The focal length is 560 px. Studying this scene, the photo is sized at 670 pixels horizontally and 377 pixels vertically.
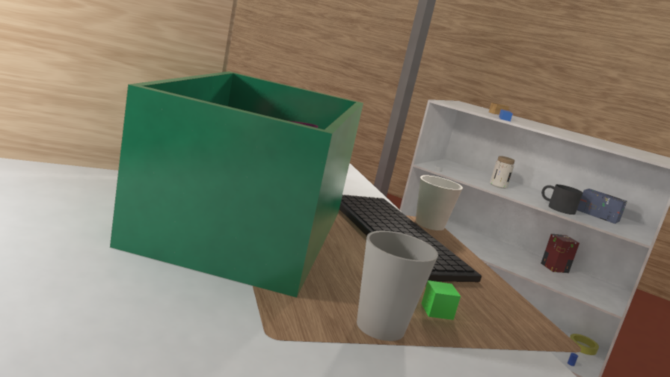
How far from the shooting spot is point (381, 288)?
0.65 metres

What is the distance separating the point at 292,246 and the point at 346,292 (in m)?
0.12

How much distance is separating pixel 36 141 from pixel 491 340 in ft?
2.73

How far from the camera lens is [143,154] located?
70.8 centimetres

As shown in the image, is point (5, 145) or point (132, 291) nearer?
point (132, 291)

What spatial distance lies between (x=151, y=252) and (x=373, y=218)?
44.6 centimetres

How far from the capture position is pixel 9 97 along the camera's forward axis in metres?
0.96

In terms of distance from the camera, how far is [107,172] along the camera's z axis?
3.391 feet

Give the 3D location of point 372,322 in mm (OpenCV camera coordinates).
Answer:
(45, 159, 665)

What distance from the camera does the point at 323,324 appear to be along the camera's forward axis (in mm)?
676

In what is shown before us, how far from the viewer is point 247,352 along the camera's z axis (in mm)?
587

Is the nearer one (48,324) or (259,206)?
(48,324)

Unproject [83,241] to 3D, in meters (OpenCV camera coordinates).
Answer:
(-0.337, 0.071, 0.750)

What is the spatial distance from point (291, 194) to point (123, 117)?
0.49m

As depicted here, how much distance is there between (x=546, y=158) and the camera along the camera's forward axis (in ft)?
6.81

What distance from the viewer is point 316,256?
0.86 meters

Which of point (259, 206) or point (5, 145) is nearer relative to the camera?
point (259, 206)
